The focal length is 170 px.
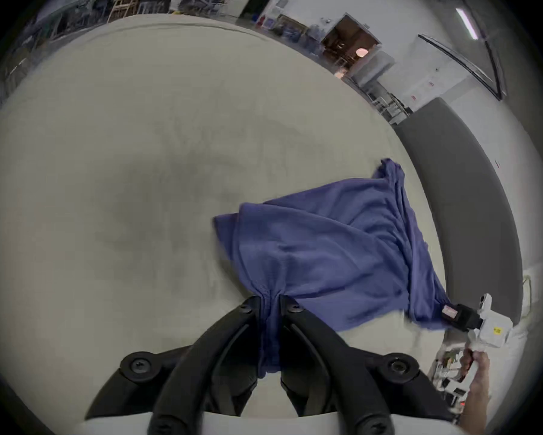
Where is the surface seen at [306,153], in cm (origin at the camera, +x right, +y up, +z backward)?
(5.3, 9.8, -24.8)

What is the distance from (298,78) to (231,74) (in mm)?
243

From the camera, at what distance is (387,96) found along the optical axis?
13.230 ft

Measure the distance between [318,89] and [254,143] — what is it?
0.402 meters

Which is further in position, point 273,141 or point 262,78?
point 262,78

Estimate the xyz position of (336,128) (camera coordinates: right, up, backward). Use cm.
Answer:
(14.9, 20.5, -34.5)

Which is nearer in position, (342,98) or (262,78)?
(262,78)

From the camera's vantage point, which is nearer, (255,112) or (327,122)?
(255,112)

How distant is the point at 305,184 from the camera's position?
0.226 m

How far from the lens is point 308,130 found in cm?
27.9

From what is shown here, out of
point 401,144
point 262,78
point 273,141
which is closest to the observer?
point 273,141

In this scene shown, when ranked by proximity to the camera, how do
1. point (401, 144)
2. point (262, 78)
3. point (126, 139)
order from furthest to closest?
point (401, 144)
point (262, 78)
point (126, 139)

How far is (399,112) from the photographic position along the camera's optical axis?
4.099 metres

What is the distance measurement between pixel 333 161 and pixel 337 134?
112 millimetres

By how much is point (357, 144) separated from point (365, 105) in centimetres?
67.3

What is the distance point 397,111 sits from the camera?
421.5 centimetres

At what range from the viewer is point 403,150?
81.3 centimetres

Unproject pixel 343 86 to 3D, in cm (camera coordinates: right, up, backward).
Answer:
(37.0, 67.3, -66.8)

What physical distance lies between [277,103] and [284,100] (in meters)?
0.030

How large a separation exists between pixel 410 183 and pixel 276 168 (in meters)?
0.710

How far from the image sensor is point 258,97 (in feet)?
0.818

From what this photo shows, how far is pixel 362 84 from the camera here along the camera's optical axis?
4.210 metres

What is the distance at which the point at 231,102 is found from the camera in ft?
0.719
